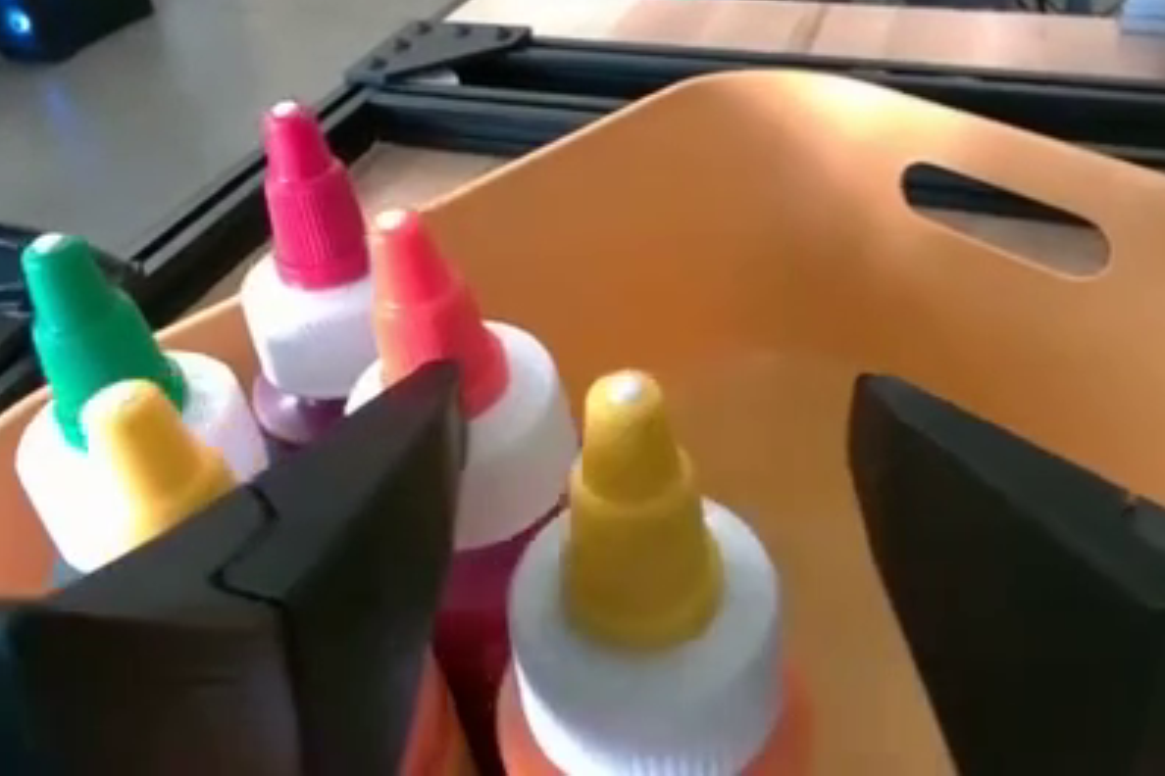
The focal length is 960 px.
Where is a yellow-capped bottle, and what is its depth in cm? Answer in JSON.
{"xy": [639, 574], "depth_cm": 8.3}
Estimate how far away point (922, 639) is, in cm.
8.9
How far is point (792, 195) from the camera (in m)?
0.247
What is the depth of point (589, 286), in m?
0.230
